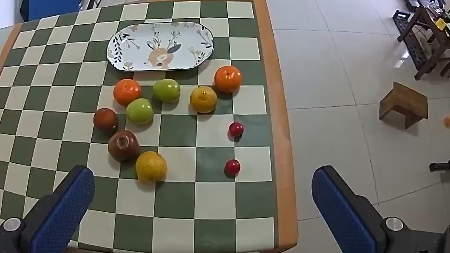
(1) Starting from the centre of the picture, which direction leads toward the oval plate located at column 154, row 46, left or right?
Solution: left
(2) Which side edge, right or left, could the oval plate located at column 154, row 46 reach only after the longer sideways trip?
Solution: right
